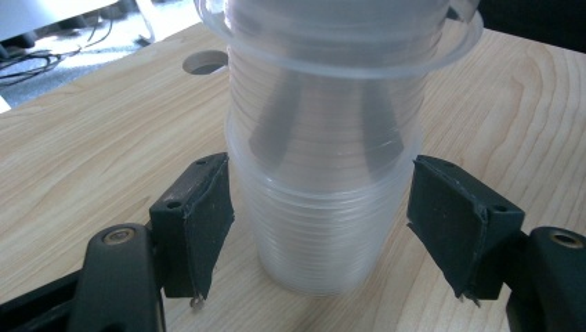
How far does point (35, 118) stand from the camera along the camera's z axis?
0.871 feet

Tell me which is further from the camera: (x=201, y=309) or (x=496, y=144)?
(x=496, y=144)

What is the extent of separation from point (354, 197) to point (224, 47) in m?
0.301

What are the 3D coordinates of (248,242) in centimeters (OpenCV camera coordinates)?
(-2.7, 4.6, 18.1)

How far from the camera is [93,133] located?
0.250m

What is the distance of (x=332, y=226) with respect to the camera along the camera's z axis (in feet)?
0.334

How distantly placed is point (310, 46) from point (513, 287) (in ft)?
0.239

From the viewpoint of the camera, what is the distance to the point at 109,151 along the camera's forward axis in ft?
0.774

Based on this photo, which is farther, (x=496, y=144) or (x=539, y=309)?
(x=496, y=144)

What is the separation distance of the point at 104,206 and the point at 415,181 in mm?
197

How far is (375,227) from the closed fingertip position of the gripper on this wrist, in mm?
28

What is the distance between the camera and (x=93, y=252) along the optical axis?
6.0 cm

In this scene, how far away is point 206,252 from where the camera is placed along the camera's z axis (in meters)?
0.081

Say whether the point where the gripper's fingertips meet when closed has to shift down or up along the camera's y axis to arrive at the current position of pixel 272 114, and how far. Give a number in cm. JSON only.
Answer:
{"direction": "up", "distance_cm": 2.1}

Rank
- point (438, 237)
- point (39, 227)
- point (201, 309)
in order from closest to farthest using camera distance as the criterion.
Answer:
point (438, 237) → point (201, 309) → point (39, 227)

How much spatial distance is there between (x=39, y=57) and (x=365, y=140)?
6.586ft

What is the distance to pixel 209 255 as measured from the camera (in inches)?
3.29

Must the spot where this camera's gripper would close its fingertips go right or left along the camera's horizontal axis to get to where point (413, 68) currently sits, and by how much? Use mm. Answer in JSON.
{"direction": "right", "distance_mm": 20}

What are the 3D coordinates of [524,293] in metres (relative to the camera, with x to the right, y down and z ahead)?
(0.052, 0.028, 0.066)

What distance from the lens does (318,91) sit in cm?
7.1

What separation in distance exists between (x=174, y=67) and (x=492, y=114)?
306 millimetres

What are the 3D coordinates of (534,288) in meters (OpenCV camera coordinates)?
(0.052, 0.026, 0.064)

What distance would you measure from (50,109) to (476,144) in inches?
14.45

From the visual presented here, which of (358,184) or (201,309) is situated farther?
(201,309)

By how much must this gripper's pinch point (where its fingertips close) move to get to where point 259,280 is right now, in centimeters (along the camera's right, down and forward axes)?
(-2.8, 5.5, 5.3)

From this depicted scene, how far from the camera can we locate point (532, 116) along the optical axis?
249mm

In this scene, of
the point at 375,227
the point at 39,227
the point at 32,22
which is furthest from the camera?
the point at 32,22
